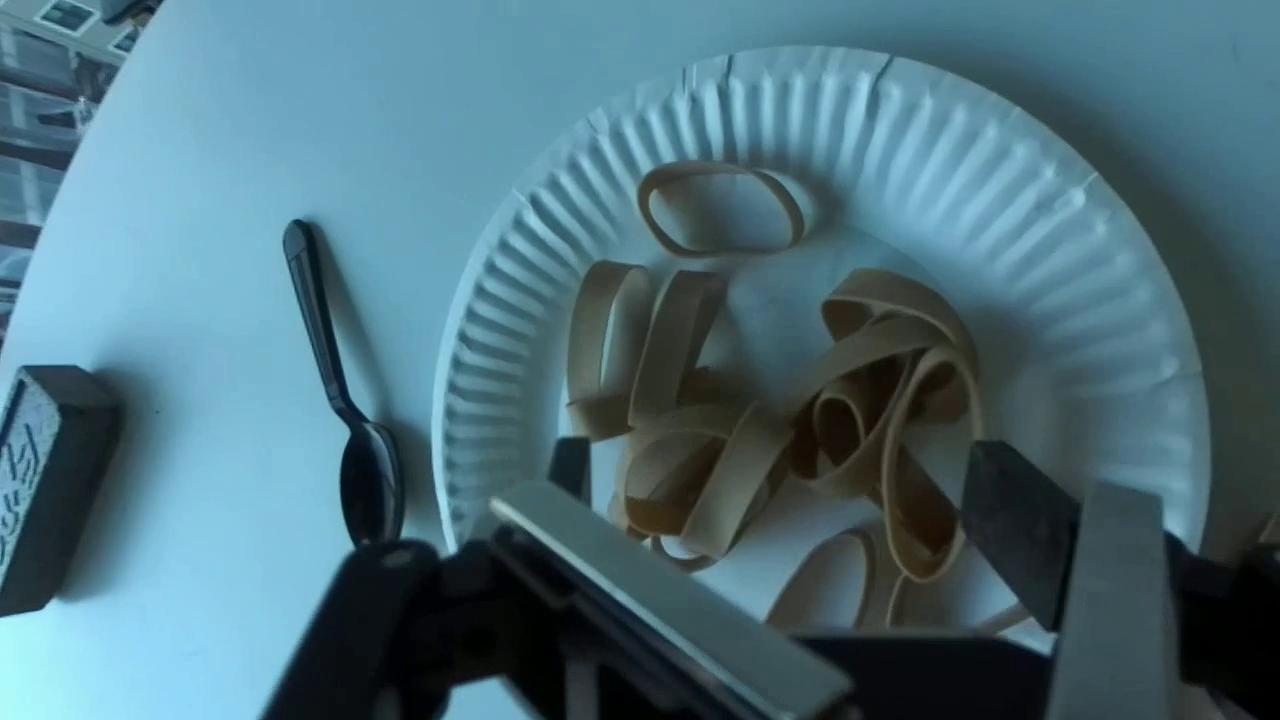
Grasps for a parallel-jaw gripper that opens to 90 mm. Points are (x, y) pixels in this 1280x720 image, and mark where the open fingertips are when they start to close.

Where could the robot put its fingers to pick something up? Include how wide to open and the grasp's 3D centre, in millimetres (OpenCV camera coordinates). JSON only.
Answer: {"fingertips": [[314, 383], [364, 353]], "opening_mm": 32, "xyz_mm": [-128, 2, 309]}

